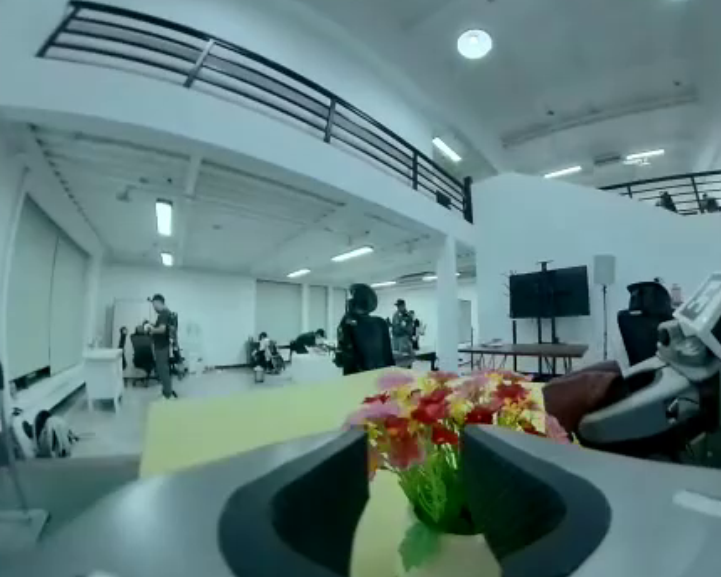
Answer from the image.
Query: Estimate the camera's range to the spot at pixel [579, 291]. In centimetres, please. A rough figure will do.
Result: Close to 264 centimetres.
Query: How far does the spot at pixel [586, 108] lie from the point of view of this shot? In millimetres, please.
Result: 3585 millimetres.
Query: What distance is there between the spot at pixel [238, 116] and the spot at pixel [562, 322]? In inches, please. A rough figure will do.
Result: Approximately 177 inches.
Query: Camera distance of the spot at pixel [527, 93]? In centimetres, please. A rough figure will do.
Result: Looks like 380 centimetres.
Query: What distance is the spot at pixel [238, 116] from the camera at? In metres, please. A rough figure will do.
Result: I'd estimate 1.97 metres.
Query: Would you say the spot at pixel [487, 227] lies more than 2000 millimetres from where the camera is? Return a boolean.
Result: true
